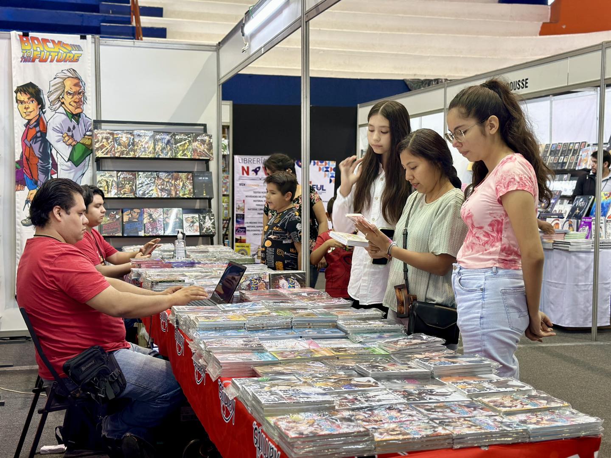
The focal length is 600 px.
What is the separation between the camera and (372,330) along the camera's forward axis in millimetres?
2197

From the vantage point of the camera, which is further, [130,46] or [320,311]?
[130,46]

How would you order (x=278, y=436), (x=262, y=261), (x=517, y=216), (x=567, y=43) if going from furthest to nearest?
(x=567, y=43) → (x=262, y=261) → (x=517, y=216) → (x=278, y=436)

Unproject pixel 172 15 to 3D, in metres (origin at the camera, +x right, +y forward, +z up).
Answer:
(-2.51, 11.42, 4.03)

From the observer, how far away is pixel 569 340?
589cm

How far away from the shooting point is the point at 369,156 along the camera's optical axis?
9.46 ft

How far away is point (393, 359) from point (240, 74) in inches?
350

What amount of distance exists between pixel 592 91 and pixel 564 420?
6.29 meters

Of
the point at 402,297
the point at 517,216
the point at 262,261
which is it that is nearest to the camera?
the point at 517,216

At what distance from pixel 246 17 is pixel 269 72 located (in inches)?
245

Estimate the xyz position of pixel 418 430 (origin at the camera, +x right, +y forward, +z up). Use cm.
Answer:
(24, 129, -43)

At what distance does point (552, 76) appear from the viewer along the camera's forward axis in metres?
6.35

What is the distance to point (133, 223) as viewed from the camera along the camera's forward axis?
19.4 ft

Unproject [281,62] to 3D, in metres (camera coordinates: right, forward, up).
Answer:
(-0.48, 11.87, 3.26)

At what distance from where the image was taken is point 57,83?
5906 mm

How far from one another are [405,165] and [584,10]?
38.9 ft

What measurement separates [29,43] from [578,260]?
5760mm

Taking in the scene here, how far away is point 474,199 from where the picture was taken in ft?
6.59

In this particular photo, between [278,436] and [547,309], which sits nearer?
[278,436]

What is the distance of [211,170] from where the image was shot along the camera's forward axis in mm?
6453

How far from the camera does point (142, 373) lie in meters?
2.71

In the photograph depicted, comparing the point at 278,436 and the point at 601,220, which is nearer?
the point at 278,436

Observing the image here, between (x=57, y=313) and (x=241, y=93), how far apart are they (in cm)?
784
